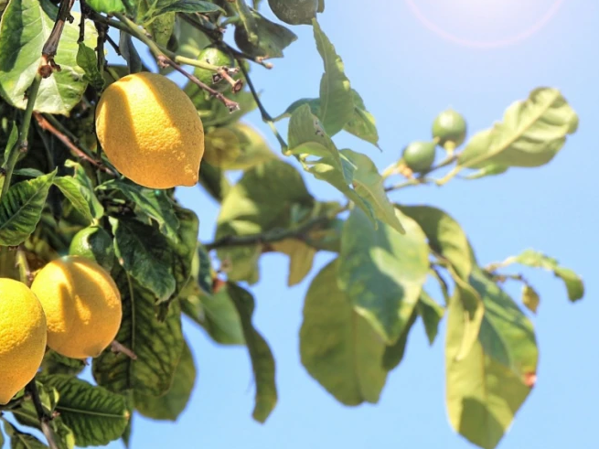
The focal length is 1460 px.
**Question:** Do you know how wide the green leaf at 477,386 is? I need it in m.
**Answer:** Something like 0.056 meters.

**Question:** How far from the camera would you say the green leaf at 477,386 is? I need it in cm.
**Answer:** It's 112.1 centimeters away.

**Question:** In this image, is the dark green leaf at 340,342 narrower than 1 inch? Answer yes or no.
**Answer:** no

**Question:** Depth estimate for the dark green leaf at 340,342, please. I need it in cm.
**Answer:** About 114.4 centimeters from the camera.

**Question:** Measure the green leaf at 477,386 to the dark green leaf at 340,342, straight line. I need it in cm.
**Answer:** It comes to 11.0 centimeters.

